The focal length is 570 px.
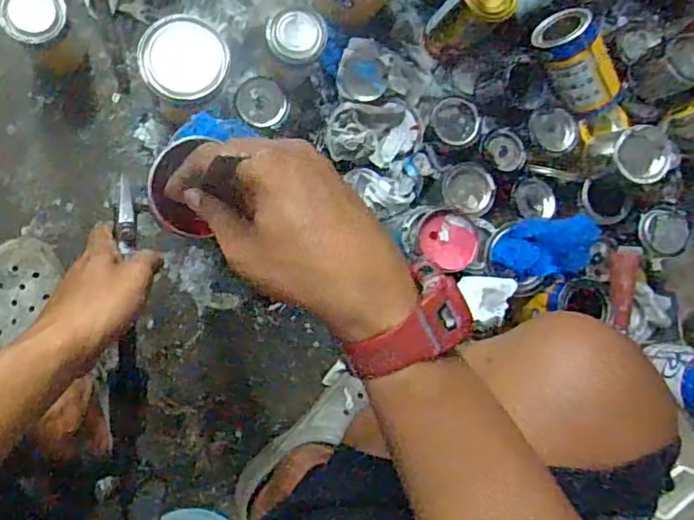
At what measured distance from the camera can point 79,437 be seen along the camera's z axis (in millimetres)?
599

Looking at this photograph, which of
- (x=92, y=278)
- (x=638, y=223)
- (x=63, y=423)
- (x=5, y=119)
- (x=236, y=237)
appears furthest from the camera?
(x=638, y=223)

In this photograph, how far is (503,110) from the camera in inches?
32.22

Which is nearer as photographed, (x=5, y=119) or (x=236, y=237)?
(x=236, y=237)

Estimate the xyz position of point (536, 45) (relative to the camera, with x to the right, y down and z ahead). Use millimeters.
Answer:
(249, -287, 770)

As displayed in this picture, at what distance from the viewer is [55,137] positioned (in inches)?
28.40

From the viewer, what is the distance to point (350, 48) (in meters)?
0.762

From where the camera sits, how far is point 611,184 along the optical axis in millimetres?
796

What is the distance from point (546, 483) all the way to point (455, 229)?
1.418 ft

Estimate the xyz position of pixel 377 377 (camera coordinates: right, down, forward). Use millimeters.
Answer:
(15, 62, 318)

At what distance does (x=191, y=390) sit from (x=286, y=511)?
1.075ft

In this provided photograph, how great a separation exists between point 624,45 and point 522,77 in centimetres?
17.2

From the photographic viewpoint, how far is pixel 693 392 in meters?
0.791

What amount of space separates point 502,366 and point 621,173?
47.8 cm

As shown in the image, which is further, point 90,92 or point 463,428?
point 90,92

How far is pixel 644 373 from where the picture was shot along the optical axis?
40.3cm

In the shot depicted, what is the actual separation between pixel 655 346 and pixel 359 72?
574 mm

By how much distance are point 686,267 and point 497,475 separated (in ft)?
2.465

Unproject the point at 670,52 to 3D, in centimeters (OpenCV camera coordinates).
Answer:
(43.3, -28.3, 80.4)

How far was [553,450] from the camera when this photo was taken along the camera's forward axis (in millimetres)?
381

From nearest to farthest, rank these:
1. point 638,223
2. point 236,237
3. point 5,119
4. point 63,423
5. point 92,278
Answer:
point 236,237, point 92,278, point 63,423, point 5,119, point 638,223

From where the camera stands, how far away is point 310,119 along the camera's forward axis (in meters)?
0.813

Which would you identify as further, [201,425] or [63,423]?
[201,425]
